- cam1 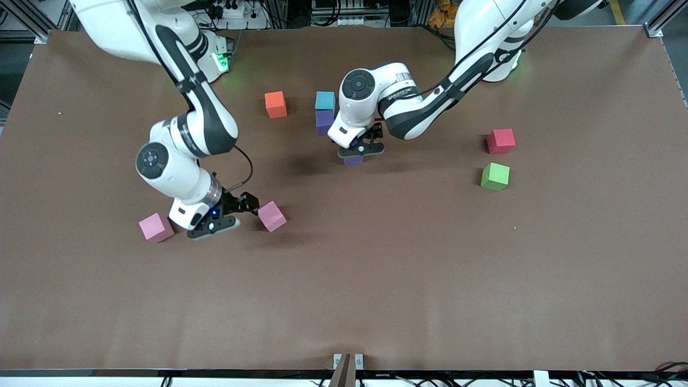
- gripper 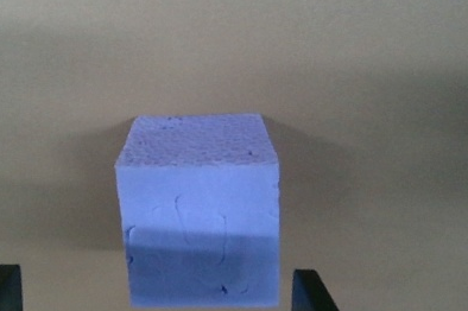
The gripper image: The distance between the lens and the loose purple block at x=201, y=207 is 163 mm.
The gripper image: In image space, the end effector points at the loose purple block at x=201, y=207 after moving up.
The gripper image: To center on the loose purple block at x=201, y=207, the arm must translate right.
